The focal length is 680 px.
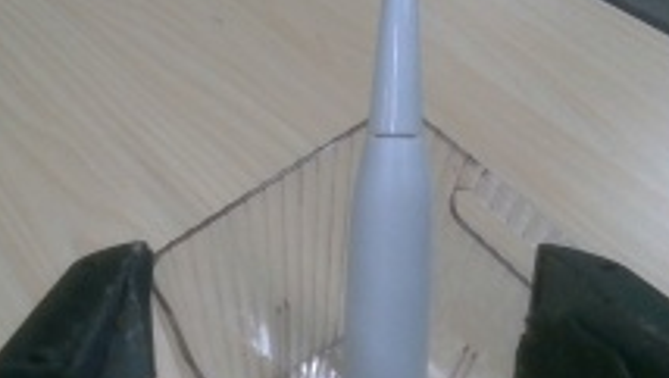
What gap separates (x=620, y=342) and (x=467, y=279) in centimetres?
13.1

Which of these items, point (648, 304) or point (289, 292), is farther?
point (289, 292)

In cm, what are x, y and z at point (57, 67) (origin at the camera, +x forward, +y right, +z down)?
(38.2, -15.8, -7.0)

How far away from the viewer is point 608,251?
32.0 centimetres

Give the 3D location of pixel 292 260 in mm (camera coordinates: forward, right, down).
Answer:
(217, -14, 23)

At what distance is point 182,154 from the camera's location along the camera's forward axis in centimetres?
34.4

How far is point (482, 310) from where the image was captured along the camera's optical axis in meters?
0.21

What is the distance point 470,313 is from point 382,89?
7.7cm

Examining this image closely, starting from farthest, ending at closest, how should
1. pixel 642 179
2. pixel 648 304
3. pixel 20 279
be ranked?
pixel 642 179 → pixel 20 279 → pixel 648 304

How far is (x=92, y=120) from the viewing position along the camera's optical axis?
0.35m

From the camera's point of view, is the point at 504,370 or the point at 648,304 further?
the point at 504,370

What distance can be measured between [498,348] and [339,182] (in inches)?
2.82

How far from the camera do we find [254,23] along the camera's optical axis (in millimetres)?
419

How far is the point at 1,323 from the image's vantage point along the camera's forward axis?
0.892ft

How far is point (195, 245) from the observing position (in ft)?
0.59

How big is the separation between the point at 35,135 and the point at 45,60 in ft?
0.20

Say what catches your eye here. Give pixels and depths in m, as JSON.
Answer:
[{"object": "toothbrush", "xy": [395, 276], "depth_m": 0.183}, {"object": "box", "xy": [242, 276], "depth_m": 0.203}]

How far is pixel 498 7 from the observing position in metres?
0.44
